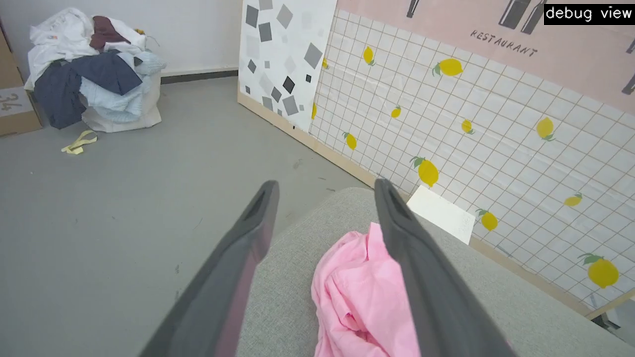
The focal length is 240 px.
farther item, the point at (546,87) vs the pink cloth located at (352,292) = the point at (546,87)
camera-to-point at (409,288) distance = 8.1cm
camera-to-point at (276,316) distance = 28.0cm
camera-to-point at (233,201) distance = 89.0cm
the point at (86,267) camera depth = 59.7cm
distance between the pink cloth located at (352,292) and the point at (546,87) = 79.1cm
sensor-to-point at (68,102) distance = 86.0cm
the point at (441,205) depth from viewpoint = 89.0cm
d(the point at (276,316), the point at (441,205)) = 79.7cm
